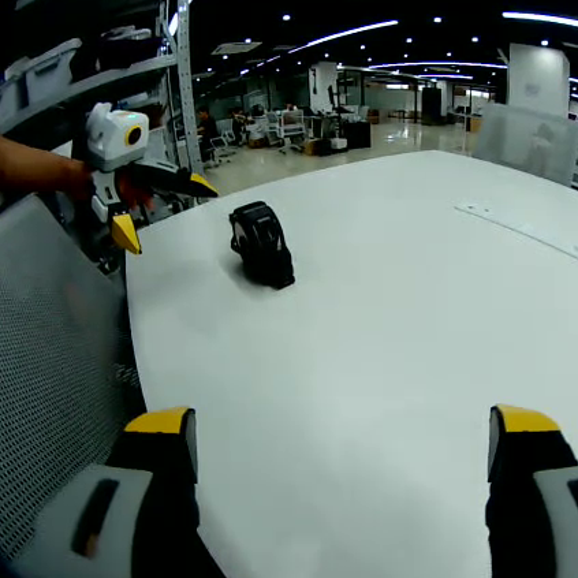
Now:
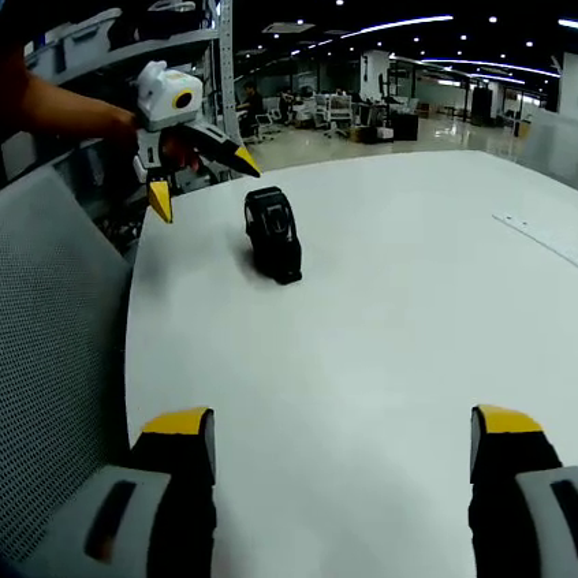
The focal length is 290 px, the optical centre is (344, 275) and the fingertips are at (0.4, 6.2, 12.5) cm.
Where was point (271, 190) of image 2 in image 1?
[257, 204]
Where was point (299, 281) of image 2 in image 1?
[292, 286]
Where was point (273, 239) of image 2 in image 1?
[265, 250]
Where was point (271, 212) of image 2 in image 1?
[261, 224]
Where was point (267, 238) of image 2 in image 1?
[258, 249]
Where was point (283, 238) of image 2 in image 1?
[273, 247]
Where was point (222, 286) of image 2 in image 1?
[218, 299]
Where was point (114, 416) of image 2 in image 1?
[118, 426]
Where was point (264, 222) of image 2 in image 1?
[256, 233]
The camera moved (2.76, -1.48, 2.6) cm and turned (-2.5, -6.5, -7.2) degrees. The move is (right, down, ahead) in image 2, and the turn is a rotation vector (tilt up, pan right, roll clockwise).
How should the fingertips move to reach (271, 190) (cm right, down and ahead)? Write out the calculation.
In image 1: (257, 204)
Lens distortion: small
Corrected for the turn = (257, 204) rotated by (2.5, 6.5, 7.2) degrees = (301, 184)
Parallax in x = 301 - 271 = 30 px
Pixels from centre = 301 - 344 = -43 px
Depth = (focal length × move right - pixels from centre × move ahead) / parallax = (290 × 2.76 - (-43) × 2.6) / 30 = (800.4 - (-111.8)) / 30 = 912.2 / 30 = 30.4 cm
Right of the camera ≈ -8.1 cm
Down from the camera ≈ -9.4 cm
From the fingertips = (right, down, depth) - fingertips = (-8.1, -9.4, 30.4) - (0.4, 6.2, 12.5) = (-8.5, -15.6, 17.9) cm
If I closed now, would that point be between the fingertips? no
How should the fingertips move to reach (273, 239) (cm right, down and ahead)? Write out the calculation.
In image 1: (265, 250)
Lens distortion: small
Corrected for the turn = (265, 250) rotated by (2.5, 6.5, 7.2) degrees = (303, 230)
Parallax in x = 303 - 273 = 30 px
Pixels from centre = 303 - 344 = -41 px
Depth = (focal length × move right - pixels from centre × move ahead) / parallax = (290 × 2.76 - (-41) × 2.6) / 30 = (800.4 - (-106.6)) / 30 = 907 / 30 = 30.2 cm
Right of the camera = (x - centre x) × depth / focal length = (273 - 344) × 30.2 / 290 = -7.4 cm
Down from the camera = (y - centre y) × depth / focal length = (239 - 275) × 30.2 / 290 = -3.7 cm
From the fingertips = (right, down, depth) - fingertips = (-7.4, -3.7, 30.2) - (0.4, 6.2, 12.5) = (-7.8, -9.9, 17.7) cm
If I closed now, would that point be between the fingertips? no
